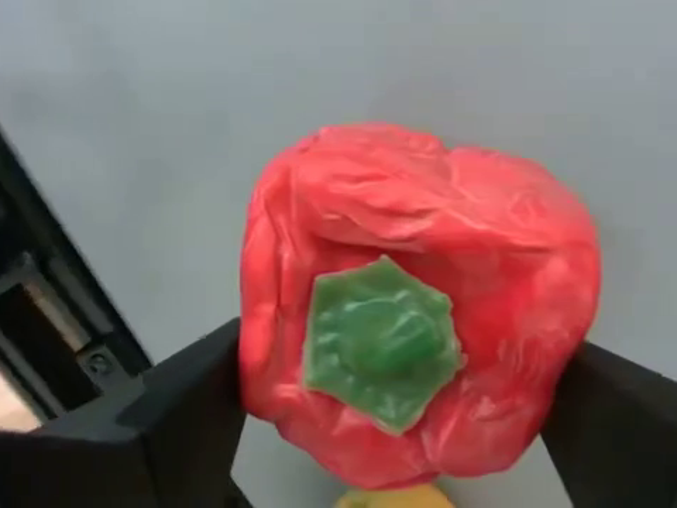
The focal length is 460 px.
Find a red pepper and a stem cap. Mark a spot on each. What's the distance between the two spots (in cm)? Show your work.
Red pepper: at (419, 305), depth ≈ 7.8 cm
Stem cap: at (384, 339), depth ≈ 7.8 cm
Difference in the image plane ≈ 0.8 cm
Depth difference = 7.8 − 7.8 = 0.0 cm
Total distance = √(difference in the image plane² + depth difference²) = √(0.8² + 0.0²) = 0.8 cm
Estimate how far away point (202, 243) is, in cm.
15.9
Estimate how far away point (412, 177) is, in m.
0.08
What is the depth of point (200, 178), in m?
0.15
